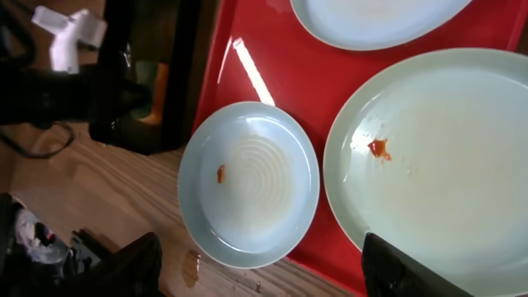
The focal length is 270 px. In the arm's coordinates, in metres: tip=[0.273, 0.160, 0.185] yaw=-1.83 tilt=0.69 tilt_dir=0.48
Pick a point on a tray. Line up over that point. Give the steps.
Tray: at (272, 66)
Going straight down, the gripper lands at: (356, 194)
Gap right in the image: about -0.095 m
Gap up in the image: about 0.144 m
Image right, in the arm's axes = (cos(yaw), sin(yaw)) = (cos(-1.83), sin(-1.83)) = (-0.256, -0.967)
Image up, in the arm's axes = (-sin(yaw), cos(yaw)) = (0.967, -0.256)
Move = gap right * image right + gap up * image up = -0.095 * (-0.256, -0.967) + 0.144 * (0.967, -0.256) = (0.164, 0.055) m
New position = tip + move = (0.273, 0.160) + (0.164, 0.055) = (0.437, 0.215) m
Distance to move = sqrt(0.164^2 + 0.055^2) = 0.173 m
Lined up before the move (within 0.02 m)? 0.173 >= 0.02, so no
